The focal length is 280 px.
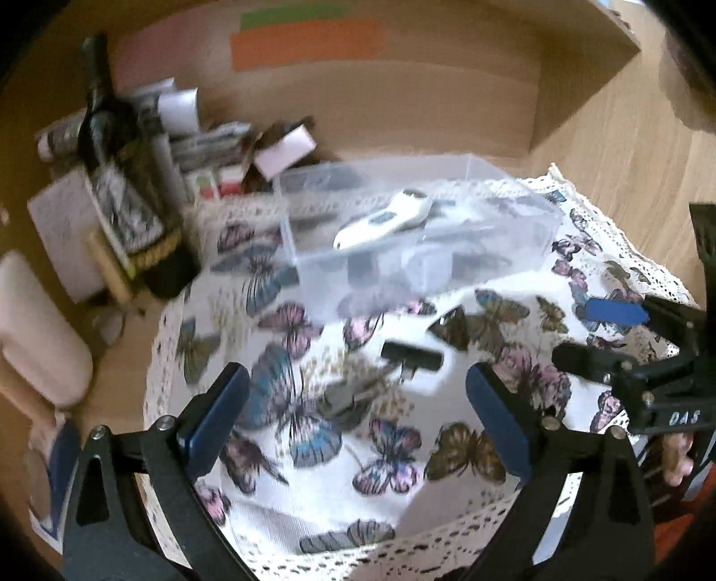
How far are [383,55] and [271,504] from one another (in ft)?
1.601

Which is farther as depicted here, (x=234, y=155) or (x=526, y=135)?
(x=526, y=135)

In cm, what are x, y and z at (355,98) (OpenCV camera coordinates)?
(-0.4, -27.0, 32.3)

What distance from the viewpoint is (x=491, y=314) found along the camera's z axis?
0.219 meters

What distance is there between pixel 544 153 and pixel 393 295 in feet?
1.504

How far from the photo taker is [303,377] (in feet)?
0.594

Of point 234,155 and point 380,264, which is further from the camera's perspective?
point 234,155

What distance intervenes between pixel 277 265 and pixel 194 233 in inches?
4.62

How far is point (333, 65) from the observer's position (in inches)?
11.04

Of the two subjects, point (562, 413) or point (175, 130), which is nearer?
point (562, 413)

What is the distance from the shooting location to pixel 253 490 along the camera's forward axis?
0.393ft

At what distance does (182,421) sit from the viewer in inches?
2.54

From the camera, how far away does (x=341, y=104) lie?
1.066ft

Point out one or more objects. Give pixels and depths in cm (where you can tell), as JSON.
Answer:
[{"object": "butterfly cloth", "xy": [394, 492], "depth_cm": 12.5}, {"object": "clear plastic bin", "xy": [544, 237]}, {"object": "dark wine bottle", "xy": [130, 188]}]

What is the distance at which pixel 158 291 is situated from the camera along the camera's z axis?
0.233 m

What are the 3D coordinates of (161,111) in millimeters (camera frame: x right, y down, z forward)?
(-190, -171, 172)

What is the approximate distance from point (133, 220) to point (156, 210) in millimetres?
25

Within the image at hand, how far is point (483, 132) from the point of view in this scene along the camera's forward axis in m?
0.395
